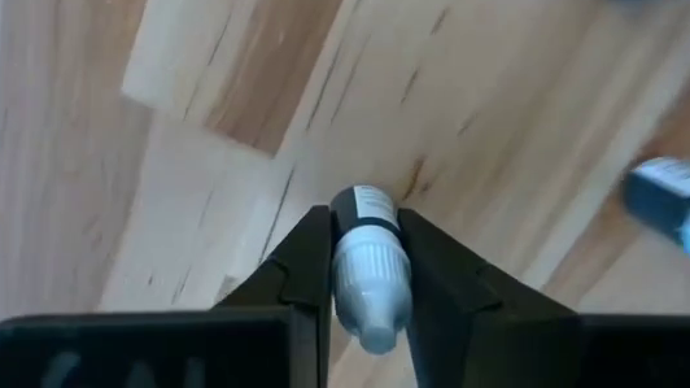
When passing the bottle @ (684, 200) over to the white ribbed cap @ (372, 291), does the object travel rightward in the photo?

no

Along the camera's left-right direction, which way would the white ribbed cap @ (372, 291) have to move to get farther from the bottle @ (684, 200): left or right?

left

